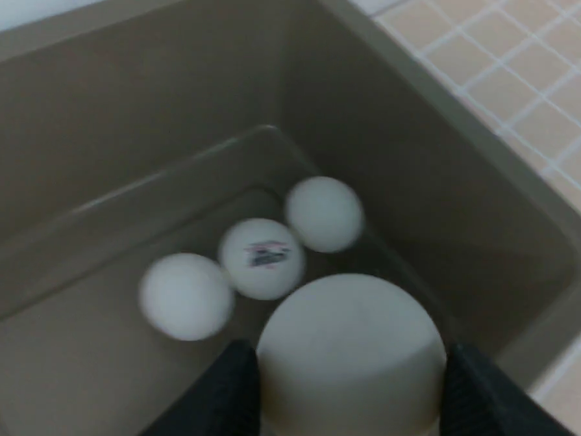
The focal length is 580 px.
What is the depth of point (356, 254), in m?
0.333
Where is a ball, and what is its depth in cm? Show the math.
Position in the image: (324, 208)
Edge pixels: (302, 182), (349, 245)
Size in pixels = sqrt((349 - 302)^2 + (245 - 182)^2) = 79 px
Physical size ≈ 4.3 cm
Depth = focal length * physical size / size in pixels = 580 * 4.3 / 79 = 31.6 cm
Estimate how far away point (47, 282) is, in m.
0.292
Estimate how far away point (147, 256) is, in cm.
31.0
